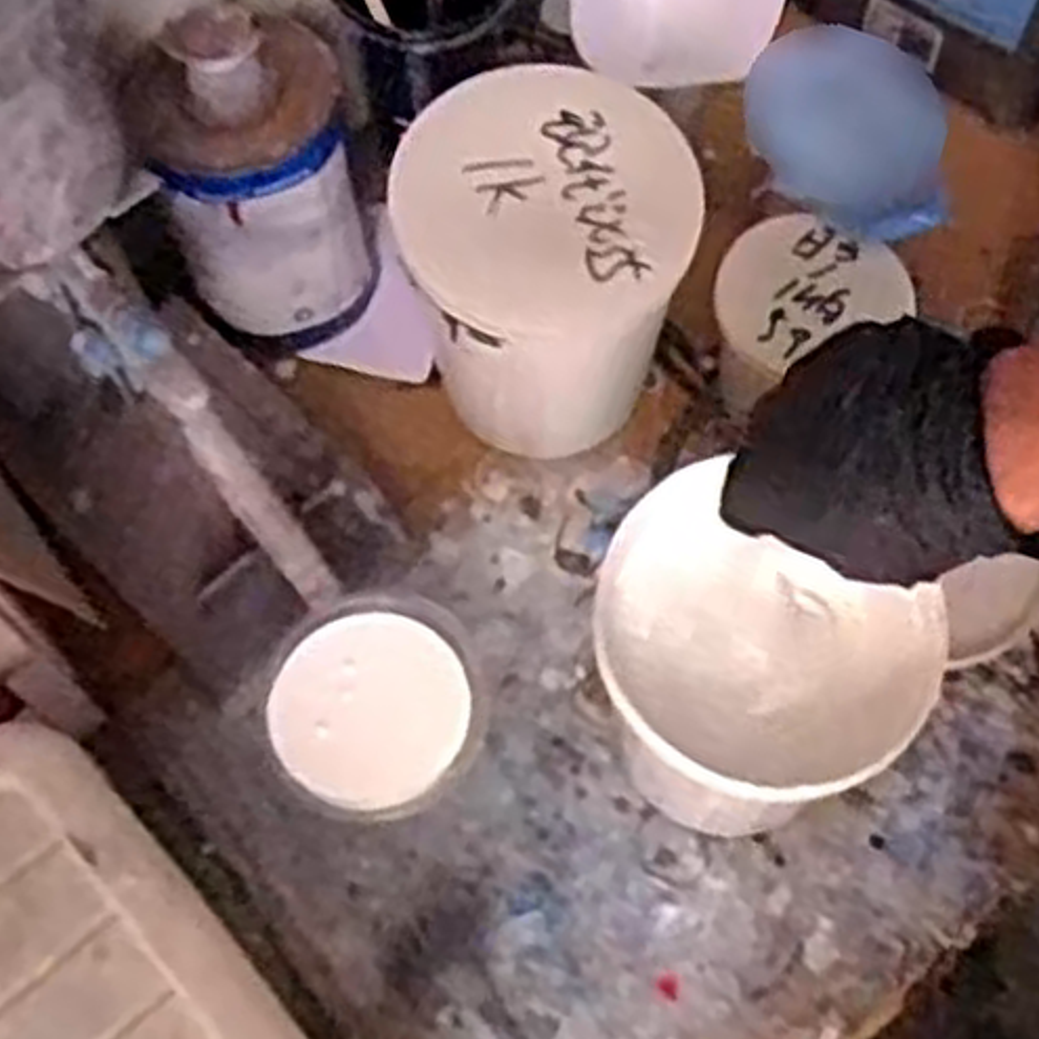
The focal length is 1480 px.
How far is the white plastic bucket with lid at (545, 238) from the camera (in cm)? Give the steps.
Opposite edges: (545, 63), (545, 462)
Real span ~ 19.4 cm
Span in pixels = 462 - 63 = 399 px
Depth = focal length * real span / span in pixels = 1480 * 19.4 / 399 = 72.0 cm
